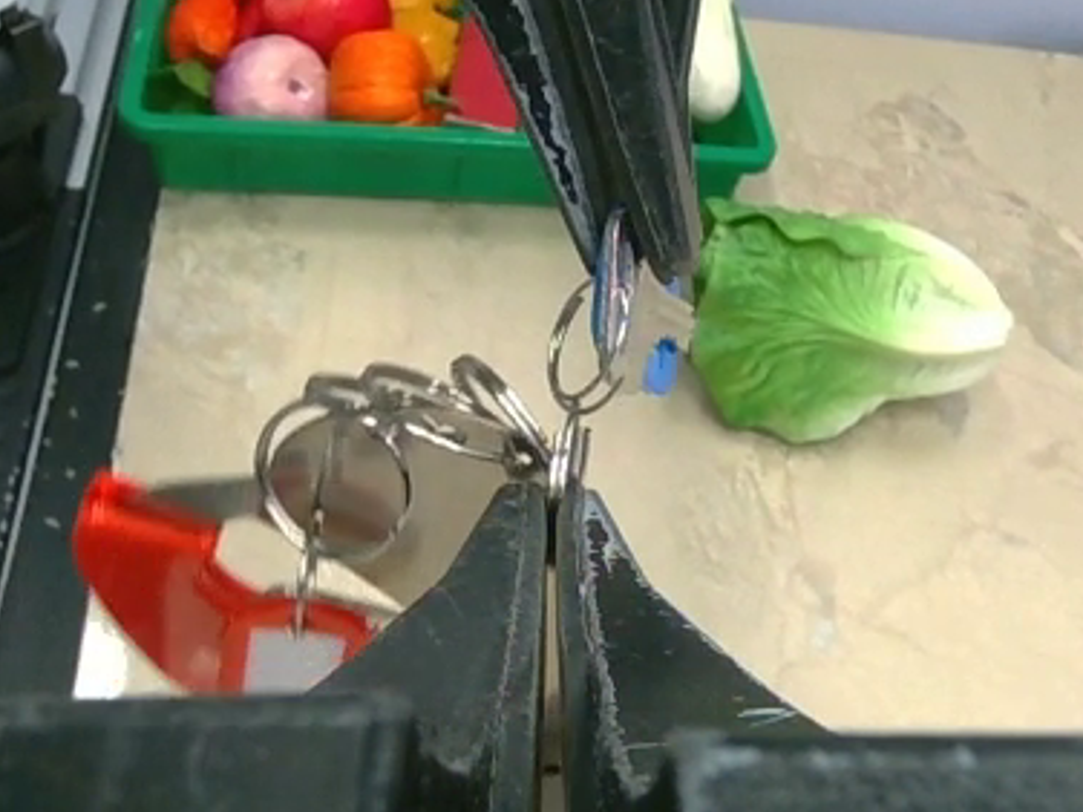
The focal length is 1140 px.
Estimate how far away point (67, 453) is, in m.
0.55
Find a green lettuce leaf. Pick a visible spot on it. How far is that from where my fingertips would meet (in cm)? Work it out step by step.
Where the fingertips would meet: pixel (550, 511), depth ≈ 14.9 cm
Green lettuce leaf: pixel (830, 315), depth ≈ 58.3 cm
Forward = object depth - fingertip depth = 58.3 - 14.9 = 43.4 cm
Right of the fingertips ≈ 14.0 cm
Down from the fingertips ≈ -4.8 cm
Total distance = √(forward² + right² + down²) = √(43.4² + 14.0² + (-4.8)²) = 45.9 cm
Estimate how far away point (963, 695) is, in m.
0.55
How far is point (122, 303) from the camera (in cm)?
60.3
